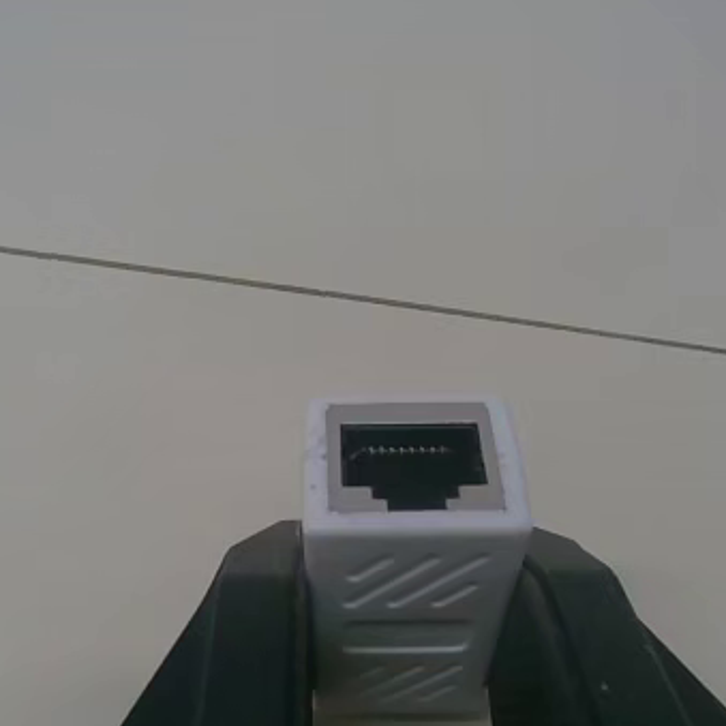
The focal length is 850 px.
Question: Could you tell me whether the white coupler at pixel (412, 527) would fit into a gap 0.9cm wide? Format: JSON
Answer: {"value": false}

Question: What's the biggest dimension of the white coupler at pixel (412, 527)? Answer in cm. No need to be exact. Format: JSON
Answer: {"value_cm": 3}

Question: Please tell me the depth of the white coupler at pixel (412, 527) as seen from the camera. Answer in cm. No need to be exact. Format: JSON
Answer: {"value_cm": 8}

